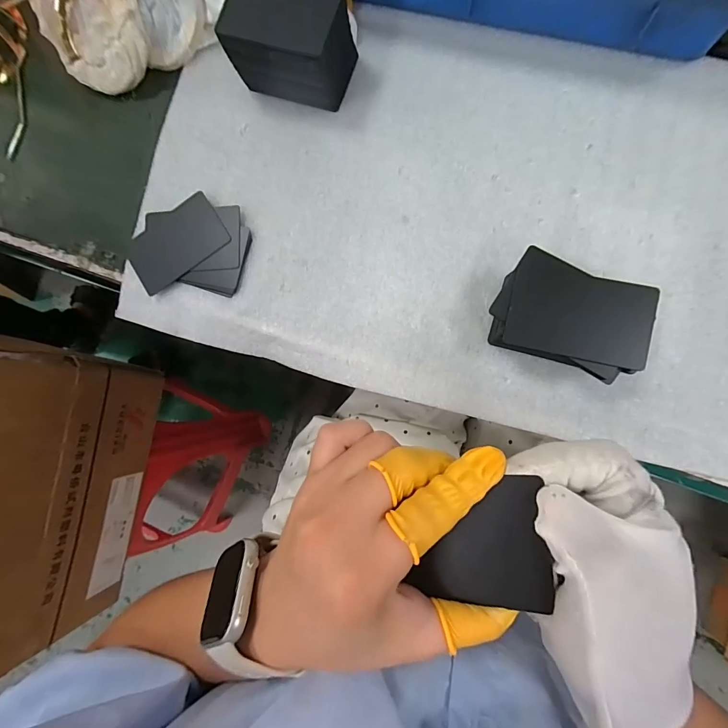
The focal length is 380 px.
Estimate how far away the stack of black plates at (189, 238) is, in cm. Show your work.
Endpoints: (130, 243), (251, 243)
Actual size: about 10.1 cm
Size in the image = 251 - 130 = 121 px
Distance = focal length * actual size / size in the image = 380 * 10.1 / 121 = 31.7 cm
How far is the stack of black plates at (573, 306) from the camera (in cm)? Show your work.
Endpoints: (495, 297), (649, 349)
Actual size: about 11.1 cm
Size in the image = sqrt((649 - 495)^2 + (349 - 297)^2) = 163 px
Distance = focal length * actual size / size in the image = 380 * 11.1 / 163 = 25.9 cm
